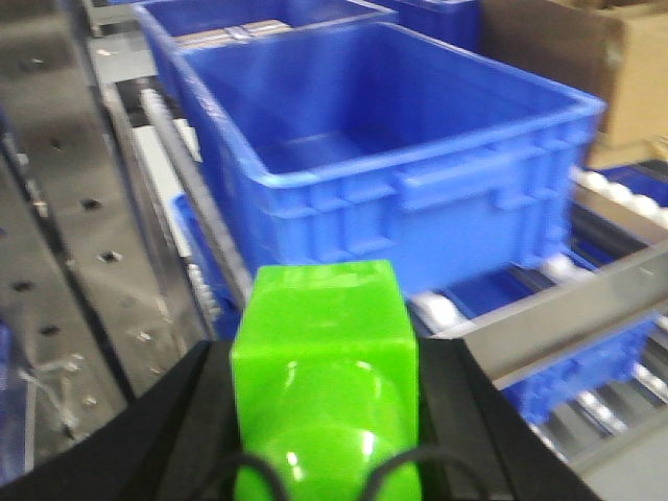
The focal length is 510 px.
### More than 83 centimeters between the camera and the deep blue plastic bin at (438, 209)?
no

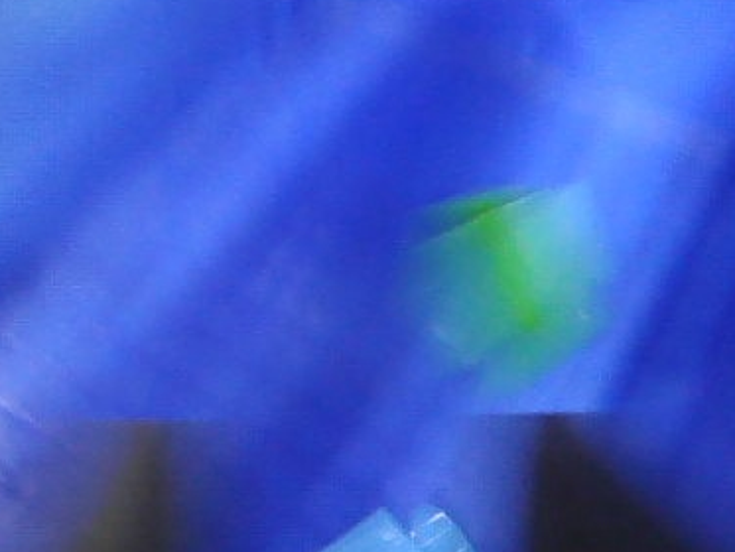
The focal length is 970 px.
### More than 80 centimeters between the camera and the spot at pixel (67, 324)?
no

